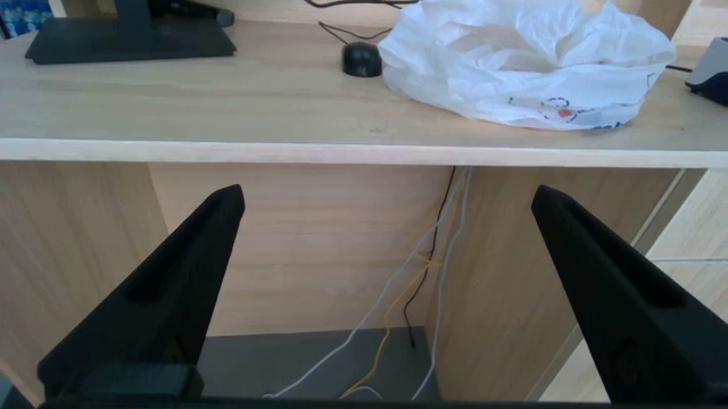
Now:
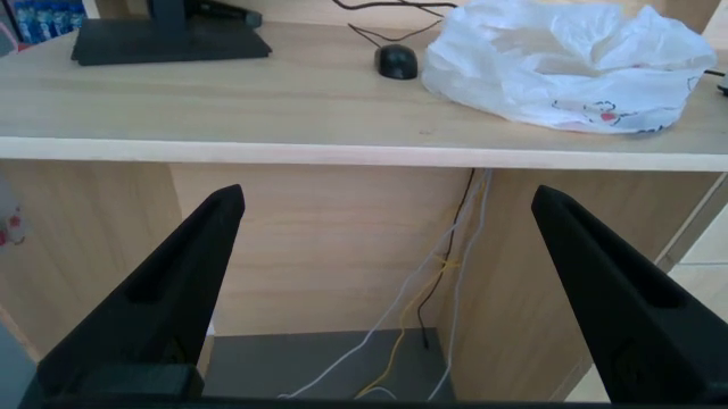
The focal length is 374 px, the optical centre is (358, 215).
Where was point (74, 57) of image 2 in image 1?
[29, 55]
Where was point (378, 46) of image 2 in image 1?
[345, 43]
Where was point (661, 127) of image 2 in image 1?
[618, 124]
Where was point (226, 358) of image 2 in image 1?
[212, 358]
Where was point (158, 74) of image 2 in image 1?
[117, 73]
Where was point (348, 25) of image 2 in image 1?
[319, 23]
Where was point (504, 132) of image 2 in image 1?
[458, 129]
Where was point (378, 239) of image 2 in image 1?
[361, 238]
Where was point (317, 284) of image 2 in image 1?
[302, 283]
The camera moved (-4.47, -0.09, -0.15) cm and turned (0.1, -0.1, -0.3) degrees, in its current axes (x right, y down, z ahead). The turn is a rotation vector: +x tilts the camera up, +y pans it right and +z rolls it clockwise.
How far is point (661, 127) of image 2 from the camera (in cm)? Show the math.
Match in image 1: (618, 124)
Lens distortion: small
Without the rotation = (618, 124) rotated by (-0.1, 0.1, 0.3) degrees = (619, 126)
Disparity in x = 619 - 661 = -42 px
Pixels from centre = 619 - 358 = 261 px
Depth = (focal length * move right - pixels from centre * move ahead) / disparity = (374 * (-4.47) - 261 * (-0.15)) / (-42) = (-1671.78 - (-39.15)) / (-42) = -1632.63 / (-42) = 38.9 cm
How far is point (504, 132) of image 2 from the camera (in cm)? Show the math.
Match in image 1: (458, 129)
Lens distortion: small
Without the rotation = (458, 129) rotated by (-0.1, 0.1, 0.3) degrees = (459, 130)
Disparity in x = 459 - 504 = -45 px
Pixels from centre = 459 - 358 = 101 px
Depth = (focal length * move right - pixels from centre * move ahead) / disparity = (374 * (-4.47) - 101 * (-0.15)) / (-45) = (-1671.78 - (-15.15)) / (-45) = -1656.63 / (-45) = 36.8 cm
